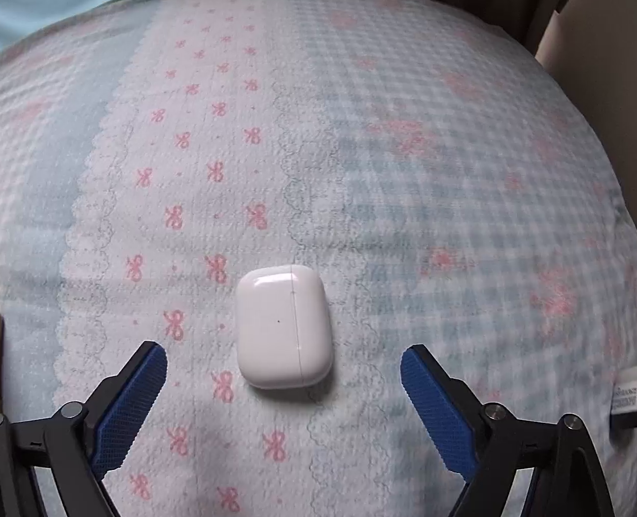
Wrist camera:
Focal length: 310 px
How far is the spot at pixel column 379, row 46 from where the picture was taken? (in mm) 275 millimetres
I'd like to know the distance between the spot at pixel column 275, row 205 and the spot at pixel column 461, row 405. (in mm) 142 millimetres
Does the gap between the lens and the spot at pixel column 224, row 9 exceed 700 millimetres? (Y/N) N
